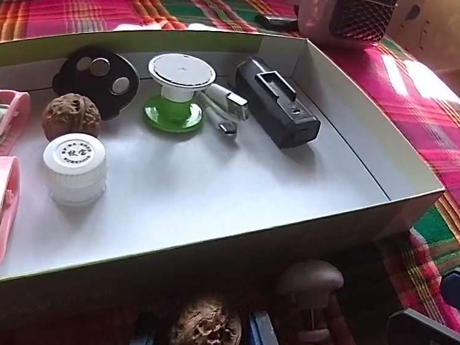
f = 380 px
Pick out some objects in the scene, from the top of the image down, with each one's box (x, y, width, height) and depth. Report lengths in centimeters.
1. black plastic device: [254, 13, 45, 20], 32.5 cm
2. black plastic device: [235, 57, 85, 92], 20.0 cm
3. white round container: [43, 133, 63, 72], 14.1 cm
4. grey mushroom-shaped knob: [276, 260, 68, 84], 12.8 cm

